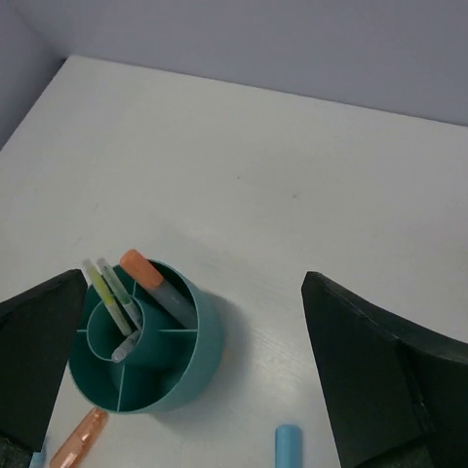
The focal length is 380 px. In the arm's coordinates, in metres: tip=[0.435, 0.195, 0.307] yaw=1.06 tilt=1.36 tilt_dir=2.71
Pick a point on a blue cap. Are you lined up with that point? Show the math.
Blue cap: at (288, 434)
Where the gripper would land if lowered straight down: (302, 372)
Error right in the picture ≈ -0.017 m
Error up in the picture ≈ -0.056 m
Picture right, in the arm's axes = (cos(yaw), sin(yaw)) = (cos(1.06), sin(1.06)) = (0.489, 0.872)
Picture up, in the arm's axes = (-sin(yaw), cos(yaw)) = (-0.872, 0.489)
Move = error right × picture right + error up × picture up = -0.017 × (0.489, 0.872) + (-0.056) × (-0.872, 0.489) = (0.041, -0.042) m
New position = tip + move = (0.435, 0.195) + (0.041, -0.042) = (0.476, 0.153) m
Length of the move = √(0.041² + (-0.042)²) = 0.059 m
Lined up (within 0.02 m)? 0.059 ≥ 0.02, so no
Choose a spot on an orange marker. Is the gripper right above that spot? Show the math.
Orange marker: at (136, 265)
Where the gripper would land if lowered straight down: (302, 372)
Error right in the picture ≈ -0.134 m
Error up in the picture ≈ 0.090 m
Picture right, in the arm's axes = (cos(yaw), sin(yaw)) = (cos(1.06), sin(1.06)) = (0.489, 0.872)
Picture up, in the arm's axes = (-sin(yaw), cos(yaw)) = (-0.872, 0.489)
Move = error right × picture right + error up × picture up = -0.134 × (0.489, 0.872) + 0.090 × (-0.872, 0.489) = (-0.144, -0.073) m
New position = tip + move = (0.435, 0.195) + (-0.144, -0.073) = (0.291, 0.122) m
Length of the move = √((-0.144)² + (-0.073)²) = 0.161 m
Lined up (within 0.02 m)? 0.161 ≥ 0.02, so no
